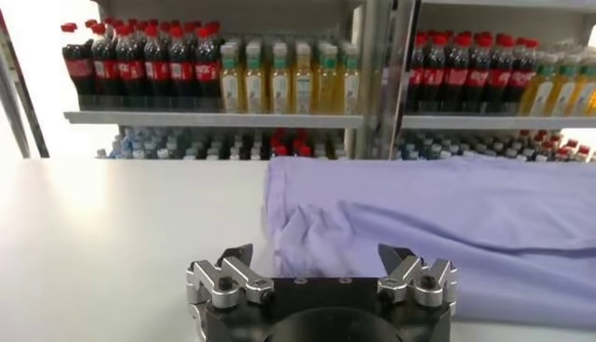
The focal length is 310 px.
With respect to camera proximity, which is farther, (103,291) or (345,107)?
(345,107)

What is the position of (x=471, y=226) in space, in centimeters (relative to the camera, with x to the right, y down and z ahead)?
(17.7, 5.2, 31.2)

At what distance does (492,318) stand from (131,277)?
26.8 cm

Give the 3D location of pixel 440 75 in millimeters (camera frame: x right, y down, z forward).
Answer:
(438, -307, 937)

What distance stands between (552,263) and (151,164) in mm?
455

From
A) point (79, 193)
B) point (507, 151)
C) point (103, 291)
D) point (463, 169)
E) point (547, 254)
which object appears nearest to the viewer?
point (103, 291)

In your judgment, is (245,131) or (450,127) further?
(245,131)

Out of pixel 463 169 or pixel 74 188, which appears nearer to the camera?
pixel 74 188

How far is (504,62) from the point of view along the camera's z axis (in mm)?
933

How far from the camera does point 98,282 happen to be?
22.9 centimetres

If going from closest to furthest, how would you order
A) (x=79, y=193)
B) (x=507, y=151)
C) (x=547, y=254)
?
(x=547, y=254) → (x=79, y=193) → (x=507, y=151)

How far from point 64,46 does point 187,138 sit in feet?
1.44

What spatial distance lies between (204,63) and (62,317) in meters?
0.80

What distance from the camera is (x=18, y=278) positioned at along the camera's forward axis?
0.752 ft

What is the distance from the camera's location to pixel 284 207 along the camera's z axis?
330mm

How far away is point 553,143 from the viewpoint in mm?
1144

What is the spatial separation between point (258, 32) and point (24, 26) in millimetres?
990

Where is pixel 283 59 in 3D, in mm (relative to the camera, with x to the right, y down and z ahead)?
(-42, -339, 898)

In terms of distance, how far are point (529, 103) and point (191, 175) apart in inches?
43.45

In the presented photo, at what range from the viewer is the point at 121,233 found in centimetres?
28.0

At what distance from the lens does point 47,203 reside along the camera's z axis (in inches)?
12.61

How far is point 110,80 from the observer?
2.890 feet

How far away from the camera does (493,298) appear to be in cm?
22.9
